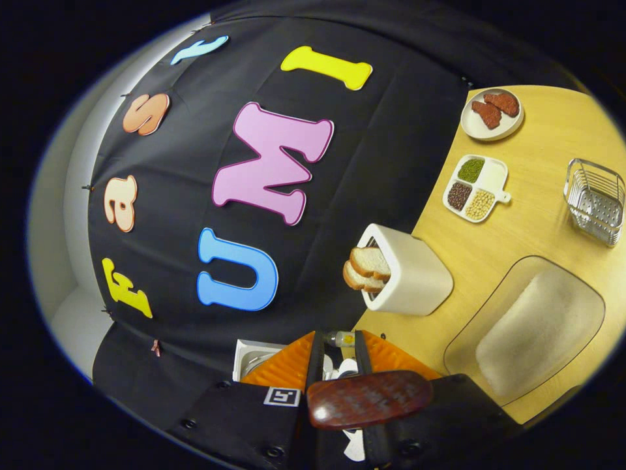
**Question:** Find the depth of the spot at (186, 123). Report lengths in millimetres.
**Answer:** ~499 mm

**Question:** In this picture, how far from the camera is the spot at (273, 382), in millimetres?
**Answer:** ~65 mm

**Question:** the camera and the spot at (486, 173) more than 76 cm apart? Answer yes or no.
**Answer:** No

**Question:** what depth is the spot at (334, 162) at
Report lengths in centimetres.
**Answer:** ~57.1 cm

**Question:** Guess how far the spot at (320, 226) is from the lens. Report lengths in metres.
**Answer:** ~0.632 m

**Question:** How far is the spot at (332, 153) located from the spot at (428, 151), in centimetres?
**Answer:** ~32.0 cm

